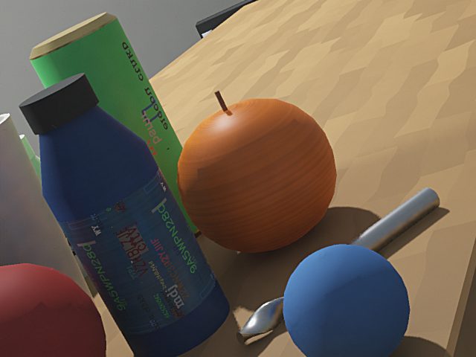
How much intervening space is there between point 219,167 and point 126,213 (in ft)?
0.185

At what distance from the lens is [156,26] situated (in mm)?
4017

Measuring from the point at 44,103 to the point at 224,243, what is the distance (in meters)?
0.114

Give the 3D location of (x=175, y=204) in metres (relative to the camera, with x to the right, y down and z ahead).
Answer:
(-0.027, 0.011, 0.349)

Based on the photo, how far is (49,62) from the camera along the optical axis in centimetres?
42.7

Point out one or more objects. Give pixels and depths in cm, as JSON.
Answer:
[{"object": "ball", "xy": [346, 304], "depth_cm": 25.6}]

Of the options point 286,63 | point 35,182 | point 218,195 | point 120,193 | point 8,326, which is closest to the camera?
point 8,326

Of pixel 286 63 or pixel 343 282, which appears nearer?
pixel 343 282

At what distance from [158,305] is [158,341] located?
0.056 ft

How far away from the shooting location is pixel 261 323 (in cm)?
32.6

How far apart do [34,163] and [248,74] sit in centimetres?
38.5

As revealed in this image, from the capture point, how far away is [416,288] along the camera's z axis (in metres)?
0.311

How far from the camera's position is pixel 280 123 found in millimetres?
372

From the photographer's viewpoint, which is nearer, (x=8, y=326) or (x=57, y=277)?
(x=8, y=326)

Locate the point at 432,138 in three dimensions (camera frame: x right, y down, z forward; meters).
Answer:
(0.106, -0.022, 0.444)

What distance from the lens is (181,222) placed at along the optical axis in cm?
34.8

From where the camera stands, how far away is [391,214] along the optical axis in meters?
0.354

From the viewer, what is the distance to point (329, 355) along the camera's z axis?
0.860ft
